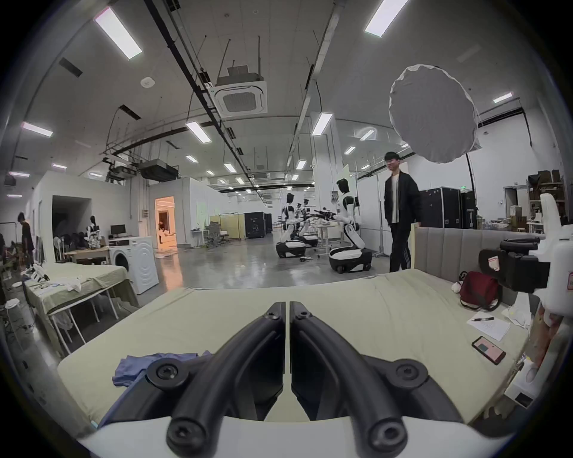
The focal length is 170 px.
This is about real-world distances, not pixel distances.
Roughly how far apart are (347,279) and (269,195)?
6.537 metres

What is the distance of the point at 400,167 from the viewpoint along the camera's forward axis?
240.0 cm

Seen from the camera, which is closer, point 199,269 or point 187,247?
point 199,269

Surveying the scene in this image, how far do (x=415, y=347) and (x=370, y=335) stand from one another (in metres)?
0.192

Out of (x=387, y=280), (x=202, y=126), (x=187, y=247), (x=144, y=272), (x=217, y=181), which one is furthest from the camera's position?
(x=217, y=181)

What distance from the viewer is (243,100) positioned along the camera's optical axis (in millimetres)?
2533

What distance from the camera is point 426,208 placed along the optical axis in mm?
3372

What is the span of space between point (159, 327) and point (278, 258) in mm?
3658

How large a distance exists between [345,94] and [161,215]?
8.966 m

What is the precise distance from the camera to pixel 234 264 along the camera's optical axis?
3.892 metres

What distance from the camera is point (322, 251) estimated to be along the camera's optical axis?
14.576 ft

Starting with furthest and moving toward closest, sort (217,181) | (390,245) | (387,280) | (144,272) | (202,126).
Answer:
(217,181), (202,126), (390,245), (144,272), (387,280)

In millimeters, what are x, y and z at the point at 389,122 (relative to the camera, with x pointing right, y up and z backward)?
(4693, 4879, -5812)

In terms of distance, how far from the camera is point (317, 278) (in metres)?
2.491

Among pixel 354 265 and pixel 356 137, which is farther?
pixel 356 137

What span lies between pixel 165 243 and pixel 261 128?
265.85 inches

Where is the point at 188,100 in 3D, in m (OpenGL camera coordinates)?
(-2.931, 3.853, -3.518)

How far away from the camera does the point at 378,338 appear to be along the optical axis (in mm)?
493

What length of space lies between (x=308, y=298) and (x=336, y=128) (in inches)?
273.55

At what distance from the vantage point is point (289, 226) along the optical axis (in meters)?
4.041

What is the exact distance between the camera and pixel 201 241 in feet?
21.931

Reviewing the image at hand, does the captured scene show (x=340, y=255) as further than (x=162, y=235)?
No

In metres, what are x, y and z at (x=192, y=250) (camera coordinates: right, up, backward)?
(-3.609, -0.815, -5.817)
